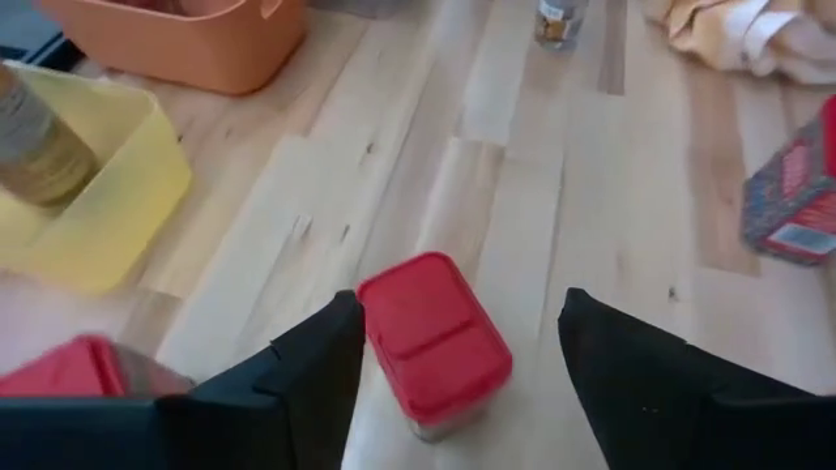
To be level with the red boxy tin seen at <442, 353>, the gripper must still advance 0.05 m.
